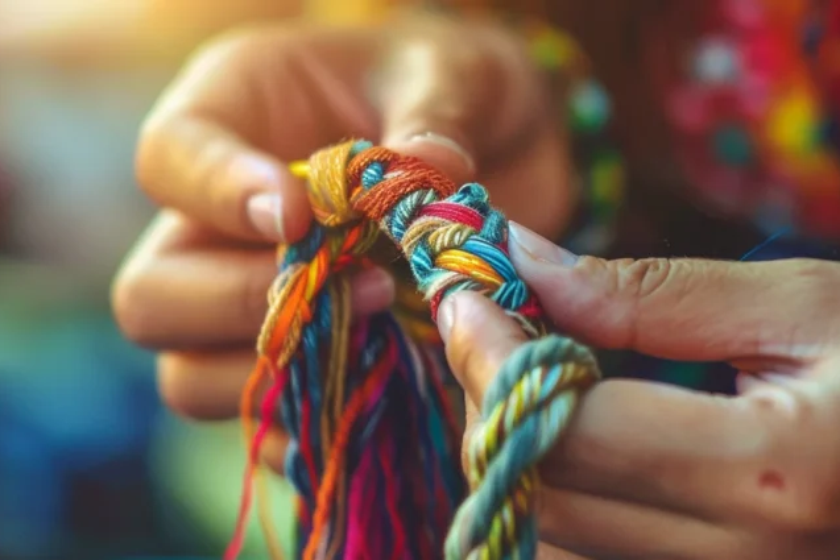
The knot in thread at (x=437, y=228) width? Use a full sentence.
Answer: The knot in thread at (x=437, y=228) is approximately 0.8 in in width.
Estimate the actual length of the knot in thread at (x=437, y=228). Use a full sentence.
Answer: The object referred to as the knot in thread at (x=437, y=228) is roughly 2.2 in long.
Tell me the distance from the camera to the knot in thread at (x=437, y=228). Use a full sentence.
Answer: From the viewpoint of this photo, the knot in thread at (x=437, y=228) is 8.7 in away.
